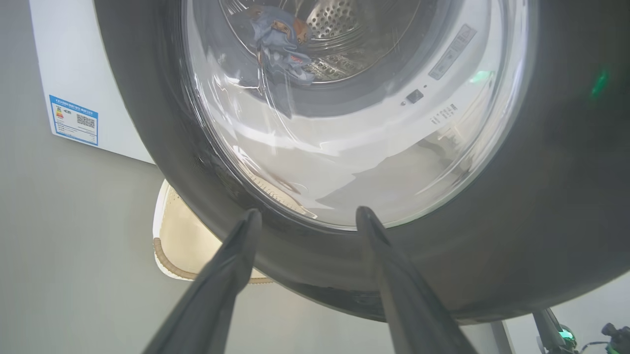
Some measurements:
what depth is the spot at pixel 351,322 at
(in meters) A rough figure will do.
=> 0.65m
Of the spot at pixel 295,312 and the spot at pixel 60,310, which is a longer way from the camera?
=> the spot at pixel 295,312
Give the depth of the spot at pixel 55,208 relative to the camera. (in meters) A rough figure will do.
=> 0.39m
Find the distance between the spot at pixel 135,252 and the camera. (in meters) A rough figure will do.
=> 0.43m
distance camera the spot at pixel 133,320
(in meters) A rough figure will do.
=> 0.38m
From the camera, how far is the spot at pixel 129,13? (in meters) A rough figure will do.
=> 0.23m
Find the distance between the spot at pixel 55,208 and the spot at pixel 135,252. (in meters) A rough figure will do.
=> 0.15m
